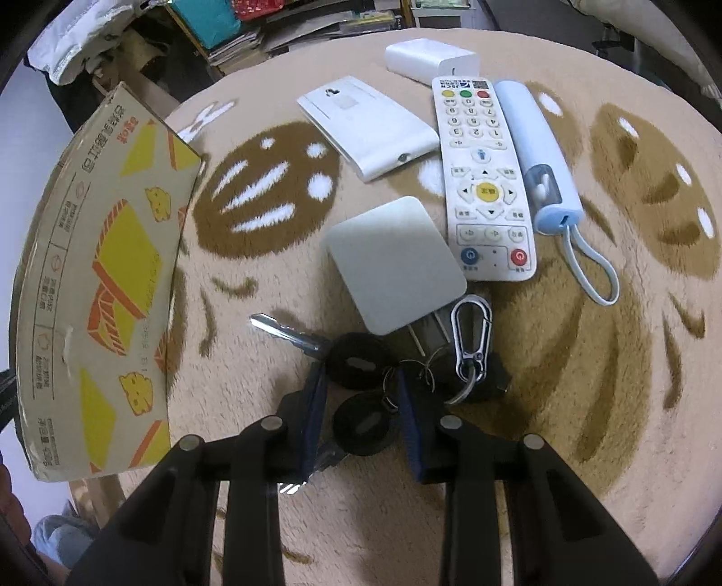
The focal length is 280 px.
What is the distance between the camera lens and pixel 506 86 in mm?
120

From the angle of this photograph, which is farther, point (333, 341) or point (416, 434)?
point (333, 341)

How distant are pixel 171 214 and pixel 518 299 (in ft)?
0.72

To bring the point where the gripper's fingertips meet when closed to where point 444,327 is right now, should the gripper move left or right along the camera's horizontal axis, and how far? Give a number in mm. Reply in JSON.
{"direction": "right", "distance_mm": 34}

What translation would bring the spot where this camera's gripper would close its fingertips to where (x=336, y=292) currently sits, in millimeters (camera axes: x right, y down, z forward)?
(-13, -39, 3)

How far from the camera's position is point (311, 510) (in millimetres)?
107

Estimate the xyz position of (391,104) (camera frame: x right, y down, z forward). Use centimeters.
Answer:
(1.8, -11.8, 13.8)

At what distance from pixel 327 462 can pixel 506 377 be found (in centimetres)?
8.6

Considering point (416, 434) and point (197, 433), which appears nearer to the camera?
point (416, 434)

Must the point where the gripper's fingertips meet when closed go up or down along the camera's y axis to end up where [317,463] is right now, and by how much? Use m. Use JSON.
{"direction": "down", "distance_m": 0.038}

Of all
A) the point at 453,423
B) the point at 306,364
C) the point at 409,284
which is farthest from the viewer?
the point at 306,364

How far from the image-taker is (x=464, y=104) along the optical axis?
0.13 metres

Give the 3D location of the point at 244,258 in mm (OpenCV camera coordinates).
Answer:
(-68, -24, 151)

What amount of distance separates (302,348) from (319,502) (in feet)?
0.26

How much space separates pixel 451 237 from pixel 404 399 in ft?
0.23

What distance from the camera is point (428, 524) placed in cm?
9.4

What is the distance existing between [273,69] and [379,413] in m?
0.35

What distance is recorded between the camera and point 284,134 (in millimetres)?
171

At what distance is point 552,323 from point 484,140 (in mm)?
98

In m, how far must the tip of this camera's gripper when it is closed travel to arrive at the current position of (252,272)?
0.08

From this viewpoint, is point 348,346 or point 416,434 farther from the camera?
point 348,346

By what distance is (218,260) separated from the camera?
6.16 inches

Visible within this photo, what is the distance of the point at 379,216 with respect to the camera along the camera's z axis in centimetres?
11.1

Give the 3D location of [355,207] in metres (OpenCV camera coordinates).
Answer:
(-0.003, -0.049, 0.142)

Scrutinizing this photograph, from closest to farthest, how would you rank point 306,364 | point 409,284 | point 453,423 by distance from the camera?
point 453,423
point 409,284
point 306,364

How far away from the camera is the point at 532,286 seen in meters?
0.11

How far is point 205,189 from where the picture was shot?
176 millimetres
